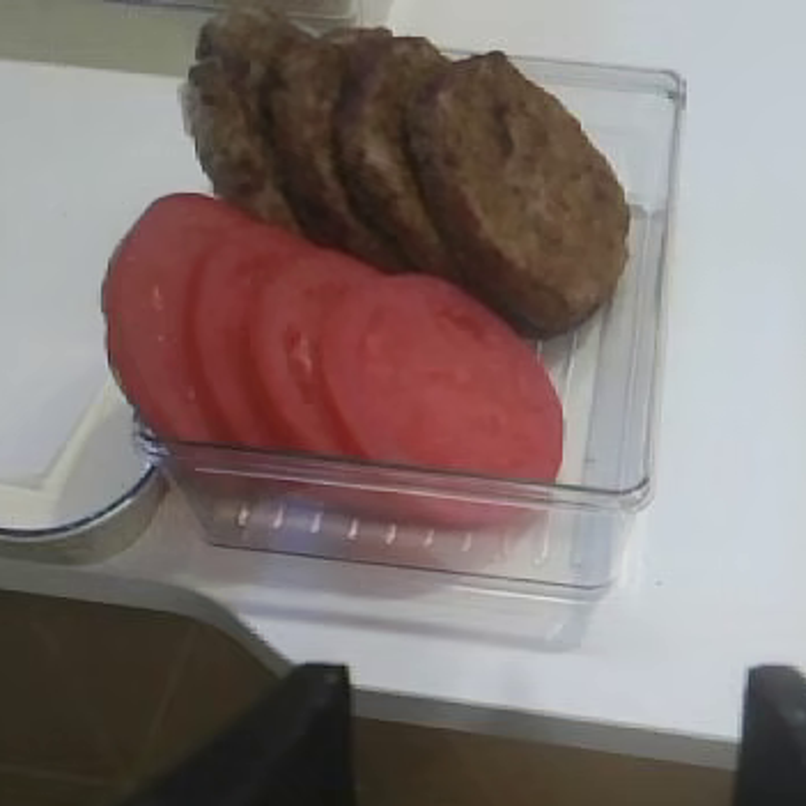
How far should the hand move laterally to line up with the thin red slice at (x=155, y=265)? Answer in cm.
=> Left by 10.1 cm
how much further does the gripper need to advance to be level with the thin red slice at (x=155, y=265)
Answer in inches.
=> 7.5 in
